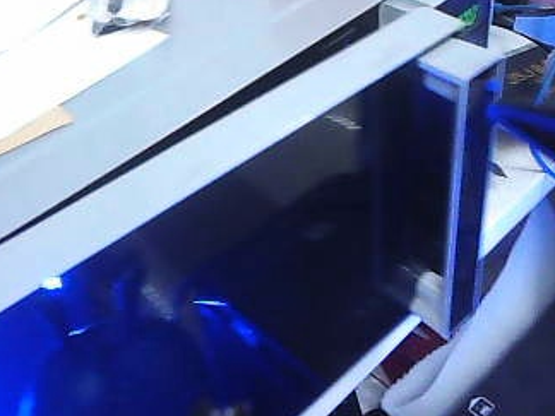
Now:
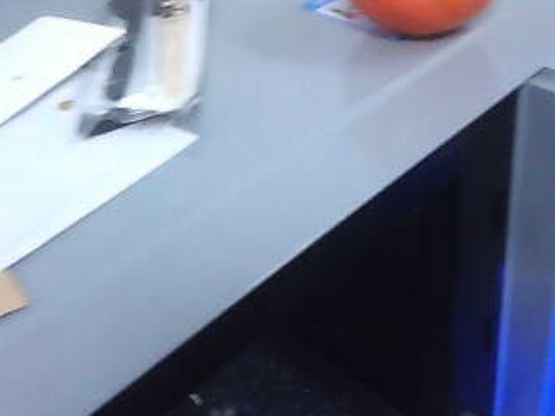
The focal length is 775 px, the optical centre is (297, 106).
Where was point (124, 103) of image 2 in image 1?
[120, 15]
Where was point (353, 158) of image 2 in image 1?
[265, 46]
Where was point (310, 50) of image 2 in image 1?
out of view
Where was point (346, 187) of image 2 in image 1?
[259, 62]
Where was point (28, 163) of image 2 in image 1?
[62, 50]
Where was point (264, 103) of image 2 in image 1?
[212, 15]
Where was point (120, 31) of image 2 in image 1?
out of view
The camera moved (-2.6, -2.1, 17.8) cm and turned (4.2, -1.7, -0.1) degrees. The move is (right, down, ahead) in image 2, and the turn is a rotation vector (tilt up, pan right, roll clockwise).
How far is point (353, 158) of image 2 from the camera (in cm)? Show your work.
Same point in image 1: (265, 46)
Lens distortion: small
Corrected for the turn = (265, 46) rotated by (-4.2, 1.7, 0.1) degrees = (288, 103)
Parallax in x = 288 - 353 = -65 px
Pixels from centre = 288 - 297 = -9 px
Depth = (focal length * move right - pixels from centre * move ahead) / parallax = (775 * (-2.6) - (-9) * 17.8) / (-65) = (-2015 - (-160.2)) / (-65) = -1854.8 / (-65) = 28.5 cm
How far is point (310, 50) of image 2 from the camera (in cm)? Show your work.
Same point in image 1: out of view, so can't triangulate
Depth ~ 35.1 cm
